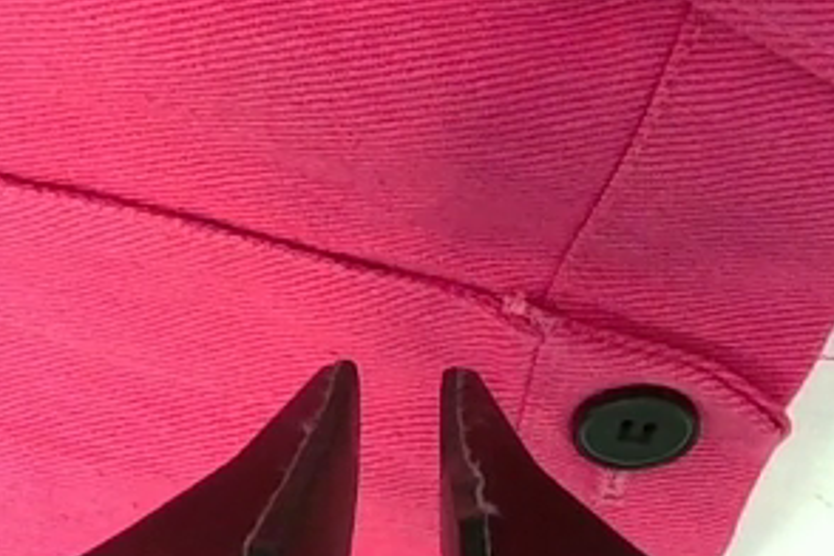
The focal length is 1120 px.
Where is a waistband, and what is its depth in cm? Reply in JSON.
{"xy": [761, 182], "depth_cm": 15.7}
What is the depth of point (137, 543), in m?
0.09
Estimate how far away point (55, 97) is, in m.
0.17
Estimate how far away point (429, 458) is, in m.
0.19
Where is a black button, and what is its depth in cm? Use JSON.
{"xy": [636, 424], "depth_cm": 18.1}
